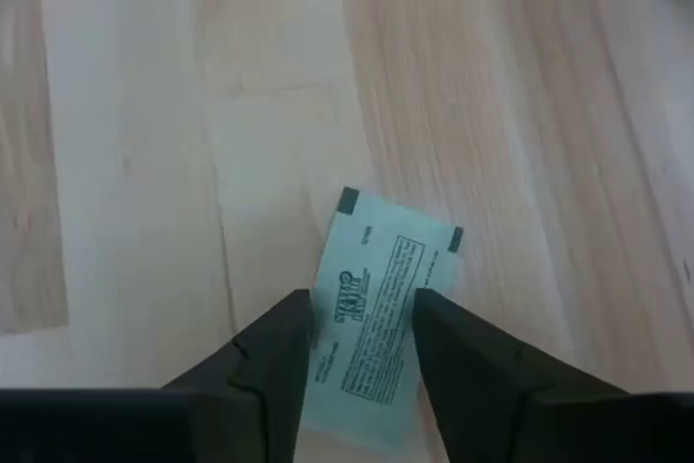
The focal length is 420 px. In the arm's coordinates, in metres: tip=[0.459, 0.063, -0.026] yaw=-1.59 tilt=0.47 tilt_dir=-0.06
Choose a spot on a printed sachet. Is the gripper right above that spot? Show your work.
Printed sachet: at (375, 315)
Spot straight below the gripper: (363, 306)
Error right in the image ≈ 0.001 m
Error up in the image ≈ -0.002 m
Image right, in the arm's axes = (cos(yaw), sin(yaw)) = (cos(-1.59), sin(-1.59)) = (-0.019, -1.000)
Image up, in the arm's axes = (-sin(yaw), cos(yaw)) = (1.000, -0.019)
Move = error right × image right + error up × image up = 0.001 × (-0.019, -1.000) + (-0.002) × (1.000, -0.019) = (-0.002, -0.001) m
Goal = tip + move = (0.459, 0.063) + (-0.002, -0.001) = (0.457, 0.062) m
Length of the move = √((-0.002)² + (-0.001)²) = 0.002 m
Lined up (within 0.02 m)? 0.002 < 0.02, so yes
